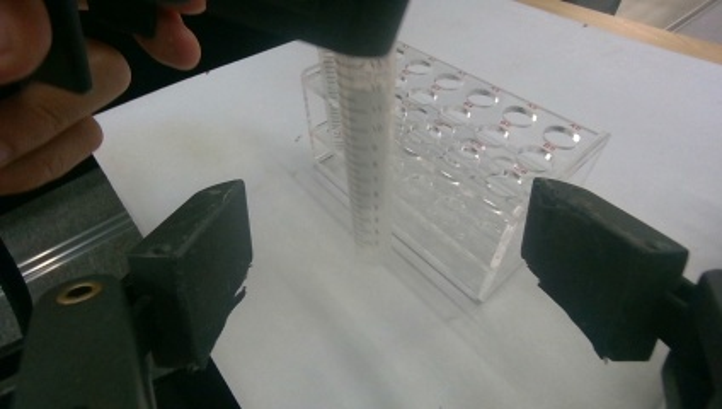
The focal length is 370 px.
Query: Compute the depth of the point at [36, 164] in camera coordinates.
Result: 0.119 m
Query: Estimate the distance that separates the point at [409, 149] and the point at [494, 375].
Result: 0.116 m
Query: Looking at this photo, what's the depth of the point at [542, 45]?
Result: 0.394 m
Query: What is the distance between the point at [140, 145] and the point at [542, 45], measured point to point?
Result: 0.405 m
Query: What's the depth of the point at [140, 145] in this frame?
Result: 0.301 m
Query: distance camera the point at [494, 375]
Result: 0.175 m
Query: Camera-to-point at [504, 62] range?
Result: 0.373 m
